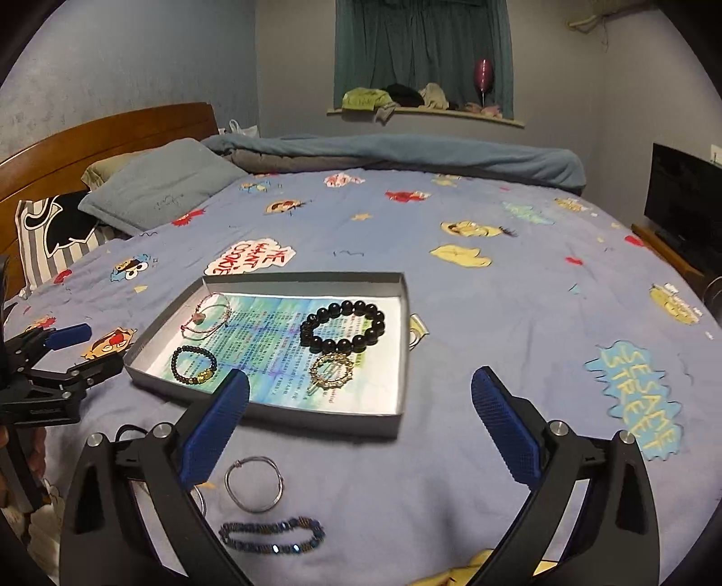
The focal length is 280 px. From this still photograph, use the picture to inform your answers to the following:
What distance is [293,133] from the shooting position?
2088 mm

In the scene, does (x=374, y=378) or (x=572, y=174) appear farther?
(x=572, y=174)

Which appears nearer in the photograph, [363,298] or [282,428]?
[282,428]

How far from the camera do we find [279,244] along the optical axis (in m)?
0.51

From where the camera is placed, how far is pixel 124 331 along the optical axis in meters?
0.31

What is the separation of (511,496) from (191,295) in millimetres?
426

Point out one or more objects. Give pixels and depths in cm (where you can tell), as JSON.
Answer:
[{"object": "large black bead bracelet", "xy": [343, 327]}, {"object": "blue bead strand", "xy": [271, 537]}, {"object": "bed cover", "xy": [519, 325], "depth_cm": 27.7}, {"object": "silver hoop", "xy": [254, 485]}]

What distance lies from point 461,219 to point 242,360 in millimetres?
520

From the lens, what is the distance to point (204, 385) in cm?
23.8

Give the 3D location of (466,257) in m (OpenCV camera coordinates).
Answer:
(0.175, -0.062, 0.419)

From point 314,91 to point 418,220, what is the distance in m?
2.05

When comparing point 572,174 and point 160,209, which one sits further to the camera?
point 572,174

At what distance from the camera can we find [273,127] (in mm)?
2071

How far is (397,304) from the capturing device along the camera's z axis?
324 millimetres

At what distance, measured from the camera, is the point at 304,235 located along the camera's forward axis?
53.5 centimetres

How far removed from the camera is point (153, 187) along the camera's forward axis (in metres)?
0.73

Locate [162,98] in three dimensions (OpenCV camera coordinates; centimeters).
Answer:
(-112.6, -114.2, 99.1)

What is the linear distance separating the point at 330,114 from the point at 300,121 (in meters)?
0.28
